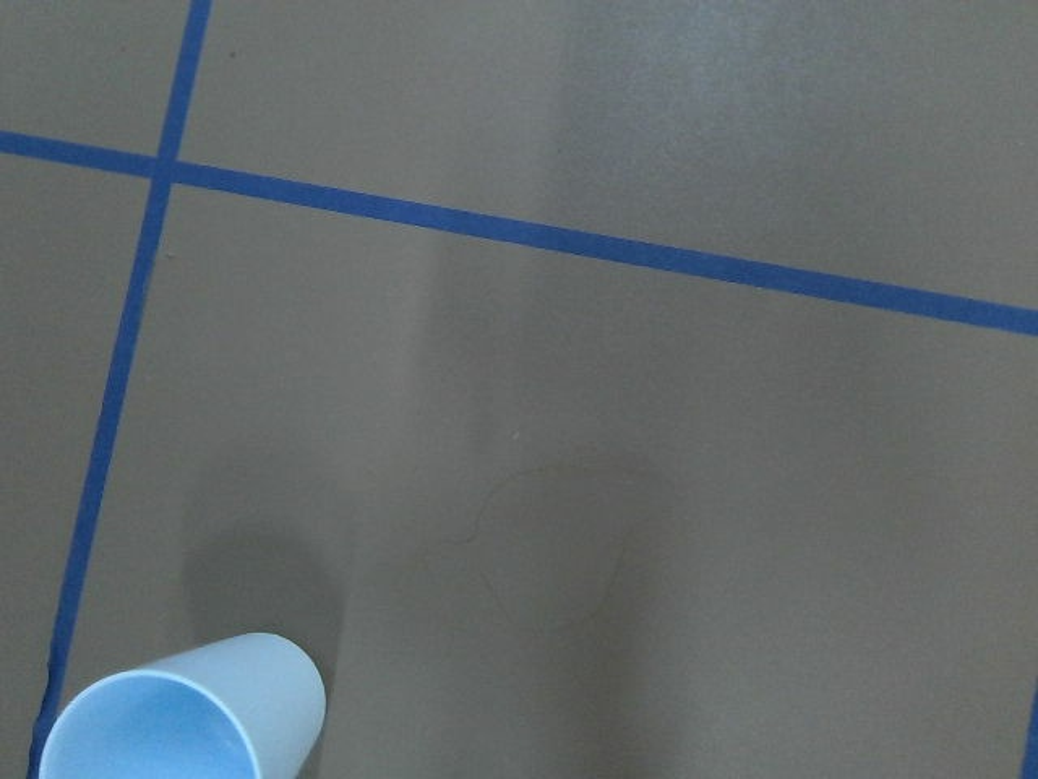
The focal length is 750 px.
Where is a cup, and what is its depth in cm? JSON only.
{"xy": [232, 706], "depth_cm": 24.3}
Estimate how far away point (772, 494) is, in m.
0.306
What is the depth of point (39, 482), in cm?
34.0
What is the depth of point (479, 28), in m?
0.326
